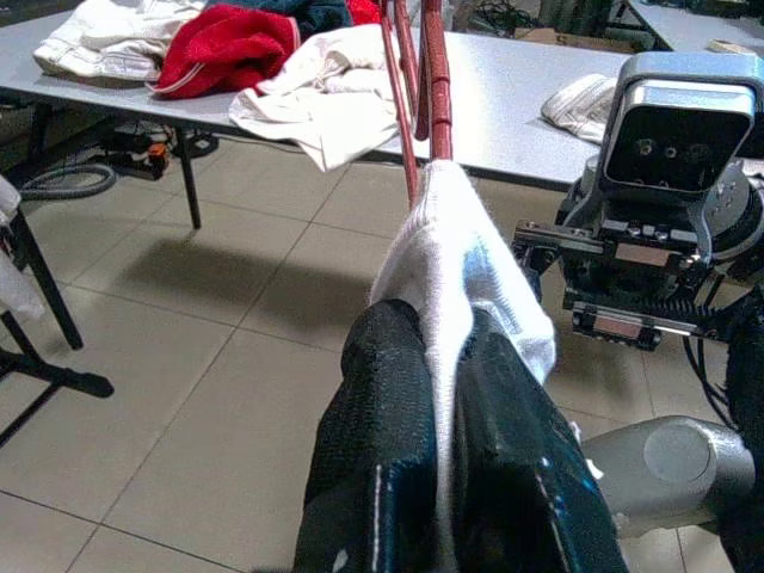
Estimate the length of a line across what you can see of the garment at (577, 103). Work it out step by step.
True size ≈ 8.9 cm
Edges: (570, 131), (584, 76)
Size in the image = sqrt((584 - 570)^2 + (131 - 76)^2) = 57 px
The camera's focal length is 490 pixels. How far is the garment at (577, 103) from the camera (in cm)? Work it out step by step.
Distance from the camera = focal length * true size / size in the image = 490 * 8.9 / 57 = 76.5 cm
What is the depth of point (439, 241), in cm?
7.8
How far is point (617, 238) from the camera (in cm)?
18.7
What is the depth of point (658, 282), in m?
0.190
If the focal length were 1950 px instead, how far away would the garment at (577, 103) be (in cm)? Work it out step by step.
Distance from the camera = focal length * true size / size in the image = 1950 * 8.9 / 57 = 304.5 cm
